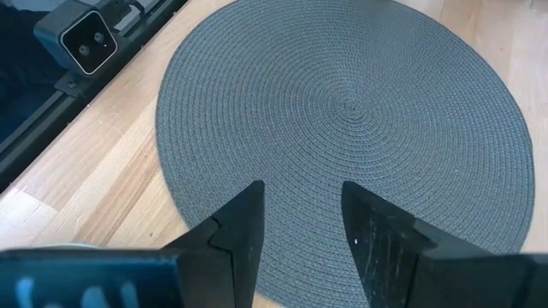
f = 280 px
> Judging from the image, how far is the spot at (506, 72) from the spot at (125, 139)? Report lengths in mm.
421 millimeters.
> How far away from the viewer does the spot at (363, 201) sit? Report lengths in mm.
85 millimeters.
> Find the depth of the spot at (533, 204). Report lengths in mm.
253 millimeters.
> How much further away from here is the spot at (512, 35) than the spot at (284, 233)? Report lengths in mm.
138 millimeters.
> Between the spot at (506, 72) and the spot at (125, 139), which is nearer the lens?
The spot at (125, 139).
